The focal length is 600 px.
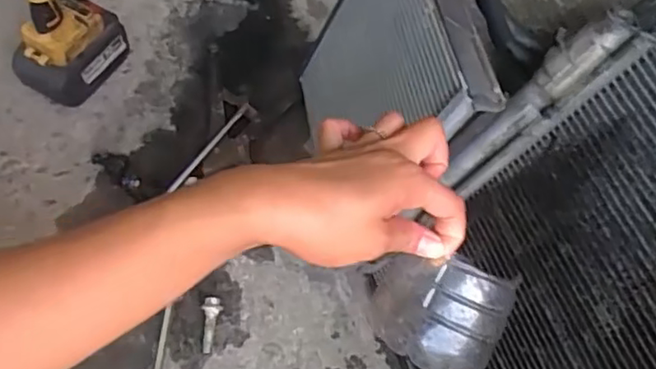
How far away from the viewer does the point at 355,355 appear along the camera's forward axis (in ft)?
2.103

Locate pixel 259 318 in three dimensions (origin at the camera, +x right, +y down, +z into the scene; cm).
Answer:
(-7.2, 13.7, 64.7)

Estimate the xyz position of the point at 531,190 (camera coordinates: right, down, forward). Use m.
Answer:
(0.166, 0.003, 0.495)

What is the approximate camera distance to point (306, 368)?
62.7 cm

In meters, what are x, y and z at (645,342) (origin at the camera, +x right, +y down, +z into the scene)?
(0.216, 0.105, 0.423)

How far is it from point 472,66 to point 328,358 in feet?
1.106

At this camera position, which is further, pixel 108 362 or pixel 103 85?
pixel 103 85

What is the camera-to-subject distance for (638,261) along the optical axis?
16.66 inches

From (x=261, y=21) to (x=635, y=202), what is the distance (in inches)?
22.64

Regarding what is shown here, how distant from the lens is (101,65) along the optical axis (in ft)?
2.373

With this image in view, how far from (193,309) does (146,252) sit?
376 millimetres

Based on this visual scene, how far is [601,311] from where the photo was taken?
0.449 m

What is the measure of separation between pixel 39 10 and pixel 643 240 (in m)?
0.597

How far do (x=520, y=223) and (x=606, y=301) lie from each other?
89 mm

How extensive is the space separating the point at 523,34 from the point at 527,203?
0.193 m

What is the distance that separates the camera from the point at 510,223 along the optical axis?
0.514 m

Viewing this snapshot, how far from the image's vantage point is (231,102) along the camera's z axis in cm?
74.8

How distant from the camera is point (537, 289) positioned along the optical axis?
0.493 metres

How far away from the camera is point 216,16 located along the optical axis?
2.707ft
